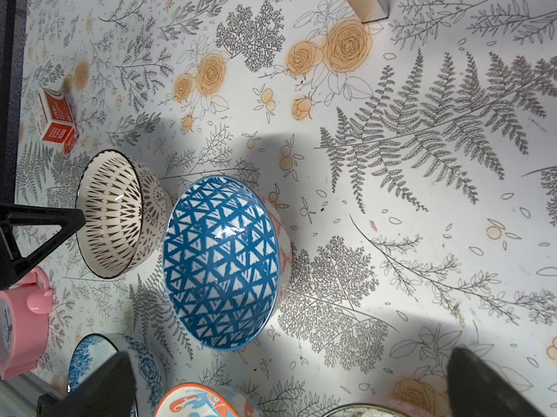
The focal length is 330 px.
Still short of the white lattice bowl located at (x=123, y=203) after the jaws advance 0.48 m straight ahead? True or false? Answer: false
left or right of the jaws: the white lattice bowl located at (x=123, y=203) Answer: left
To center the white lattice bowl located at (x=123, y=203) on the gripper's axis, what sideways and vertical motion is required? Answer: left by 0.183 m and down by 0.096 m
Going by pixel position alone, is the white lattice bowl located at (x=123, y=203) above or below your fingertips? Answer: above
